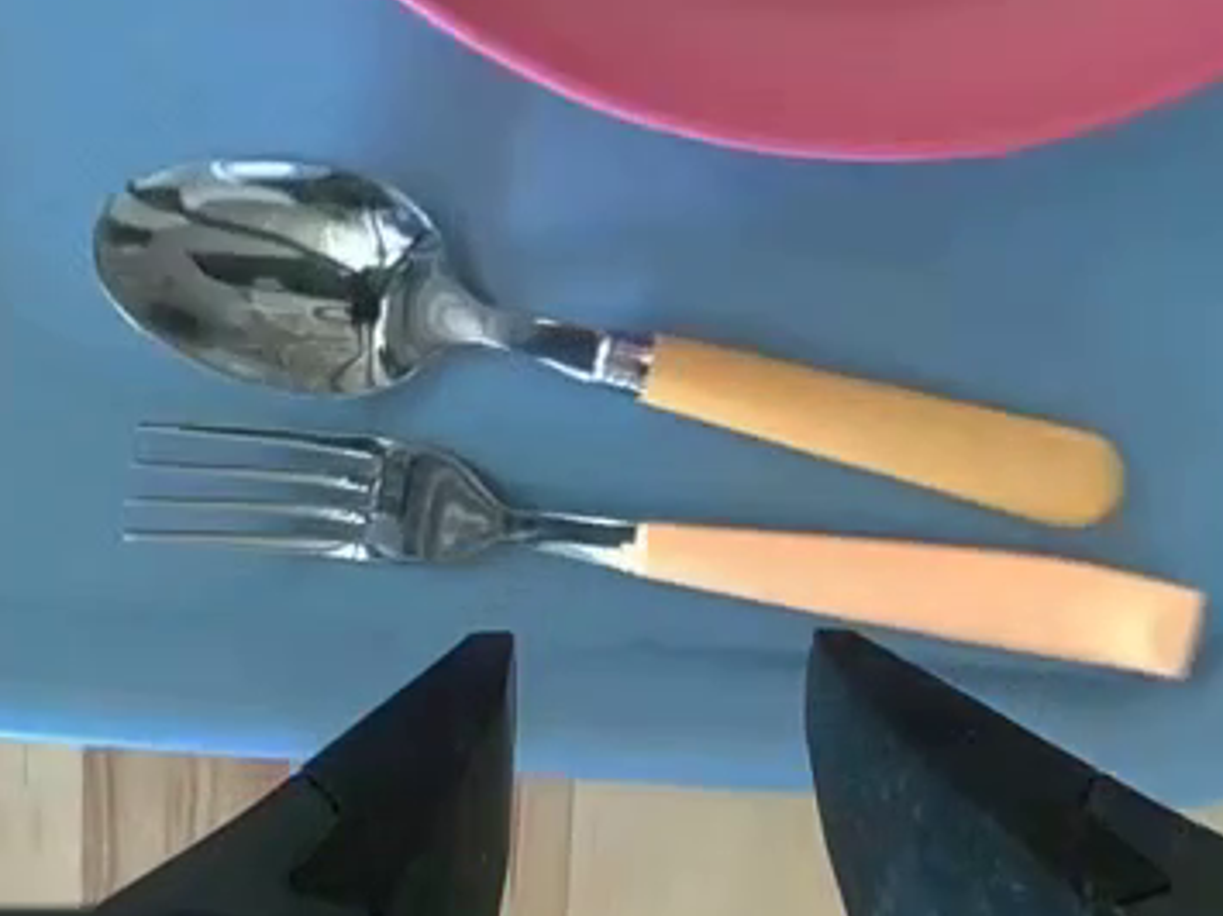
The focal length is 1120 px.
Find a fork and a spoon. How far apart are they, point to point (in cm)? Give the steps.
Fork: pixel (346, 497), depth ≈ 21.7 cm
Spoon: pixel (270, 259), depth ≈ 19.6 cm
Gap across the image ≈ 4.3 cm
Depth gap = 21.7 - 19.6 = 2.1 cm
Straight-line distance = sqrt(gap across the image^2 + depth gap^2) = sqrt(4.3^2 + 2.1^2) = 4.8 cm
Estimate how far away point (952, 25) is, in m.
0.189
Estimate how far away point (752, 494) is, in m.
0.222
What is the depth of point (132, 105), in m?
0.202
